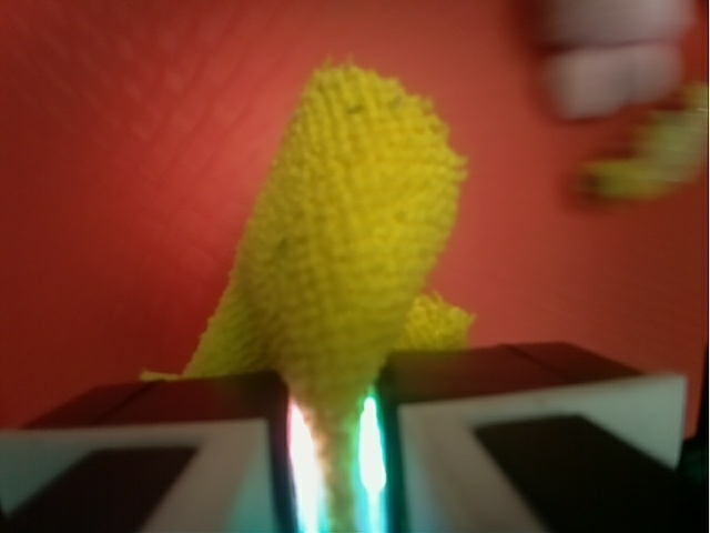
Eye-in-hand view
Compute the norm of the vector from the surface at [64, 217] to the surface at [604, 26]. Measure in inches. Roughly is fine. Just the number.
6
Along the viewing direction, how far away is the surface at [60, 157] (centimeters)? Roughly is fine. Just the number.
10
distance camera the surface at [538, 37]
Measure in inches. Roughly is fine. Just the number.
4
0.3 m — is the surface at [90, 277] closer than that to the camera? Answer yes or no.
Yes
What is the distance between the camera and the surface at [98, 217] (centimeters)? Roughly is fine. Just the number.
10
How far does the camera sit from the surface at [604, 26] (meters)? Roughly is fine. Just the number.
0.09
